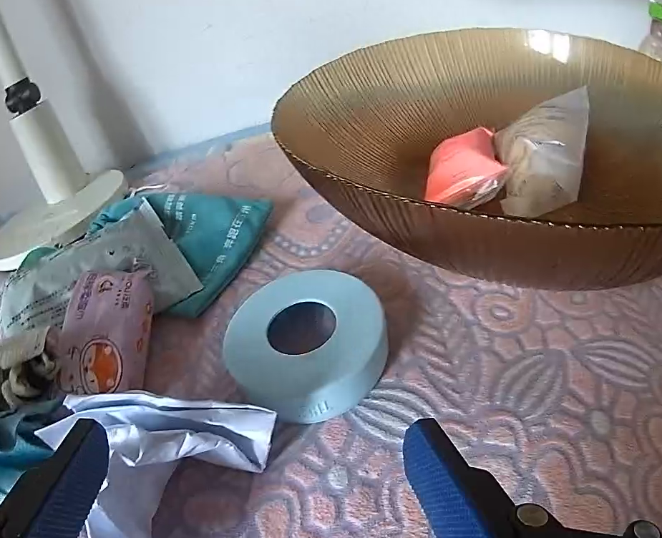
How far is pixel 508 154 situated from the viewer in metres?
0.222

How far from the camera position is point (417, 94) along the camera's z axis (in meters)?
0.311

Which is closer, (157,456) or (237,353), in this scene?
(157,456)

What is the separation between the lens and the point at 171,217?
0.902 feet

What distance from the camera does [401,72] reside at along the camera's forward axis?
306 mm

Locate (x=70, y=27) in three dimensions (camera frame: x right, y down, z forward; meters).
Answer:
(-0.255, -0.262, 0.352)

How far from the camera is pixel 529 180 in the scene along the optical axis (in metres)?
0.213

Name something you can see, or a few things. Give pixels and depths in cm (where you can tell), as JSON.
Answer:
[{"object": "white lamp", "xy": [48, 157], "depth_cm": 35.5}, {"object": "crumpled white paper", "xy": [169, 443], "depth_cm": 12.7}, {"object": "teal pouch", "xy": [218, 236], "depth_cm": 25.8}, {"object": "pale blue ring-shaped holder", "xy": [309, 350]}, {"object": "amber glass bowl", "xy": [391, 135]}, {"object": "clear bag", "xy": [544, 151]}]

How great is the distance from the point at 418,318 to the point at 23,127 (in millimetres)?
386

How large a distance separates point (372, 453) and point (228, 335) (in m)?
0.079

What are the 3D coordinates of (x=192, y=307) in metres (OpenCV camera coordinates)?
(-0.073, 0.020, 0.224)

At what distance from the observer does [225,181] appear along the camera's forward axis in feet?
1.084

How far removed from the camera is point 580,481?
122 millimetres

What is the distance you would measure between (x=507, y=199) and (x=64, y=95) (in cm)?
44.8

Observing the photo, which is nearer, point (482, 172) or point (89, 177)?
point (482, 172)

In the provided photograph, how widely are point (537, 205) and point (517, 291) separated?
56 millimetres

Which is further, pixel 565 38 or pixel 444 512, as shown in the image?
pixel 565 38

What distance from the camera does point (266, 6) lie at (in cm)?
37.7
